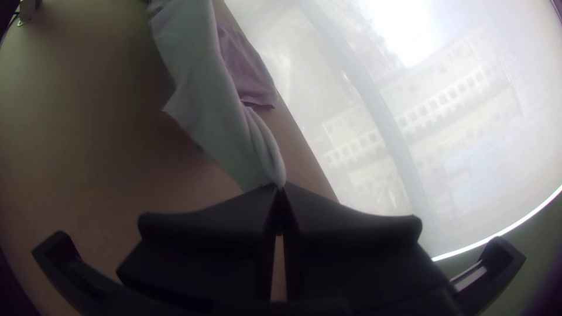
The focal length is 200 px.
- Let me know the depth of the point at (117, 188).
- 19.9 centimetres
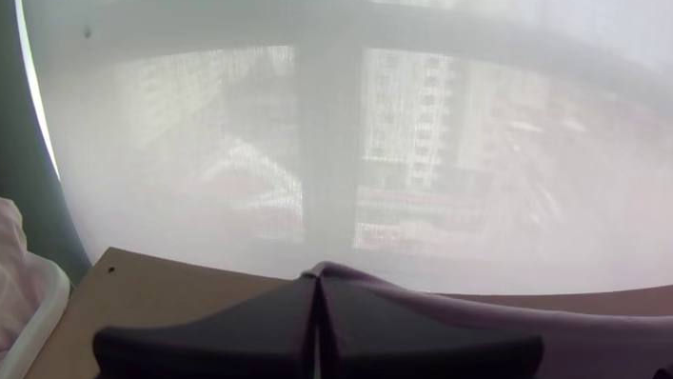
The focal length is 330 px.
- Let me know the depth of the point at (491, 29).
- 31.6 centimetres
